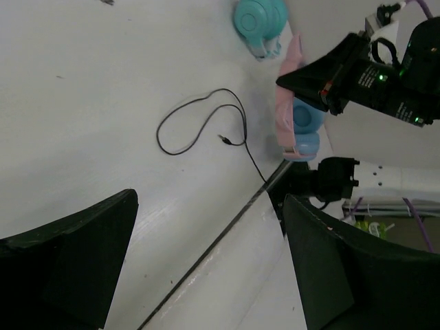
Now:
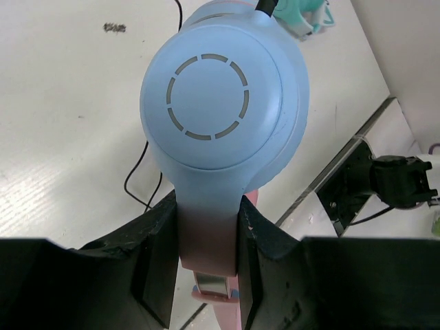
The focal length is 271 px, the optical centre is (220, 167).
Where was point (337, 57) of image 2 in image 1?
hidden
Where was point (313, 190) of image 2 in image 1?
[266, 190]
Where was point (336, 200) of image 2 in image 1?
[282, 203]
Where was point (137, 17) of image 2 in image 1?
out of view
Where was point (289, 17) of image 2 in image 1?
[253, 38]
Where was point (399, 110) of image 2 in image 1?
[323, 135]
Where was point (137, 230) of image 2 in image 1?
on the gripper
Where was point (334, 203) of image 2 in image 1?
[281, 204]
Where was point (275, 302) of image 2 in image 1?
on the gripper
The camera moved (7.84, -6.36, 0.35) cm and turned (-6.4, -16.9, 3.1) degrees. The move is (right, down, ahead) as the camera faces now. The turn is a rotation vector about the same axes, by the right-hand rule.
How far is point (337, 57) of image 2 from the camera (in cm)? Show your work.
Same point in image 1: hidden, so can't triangulate
Depth by eye ≈ 59.0 cm
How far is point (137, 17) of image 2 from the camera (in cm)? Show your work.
Same point in image 1: out of view, so can't triangulate
Depth by eye ≈ 37.3 cm
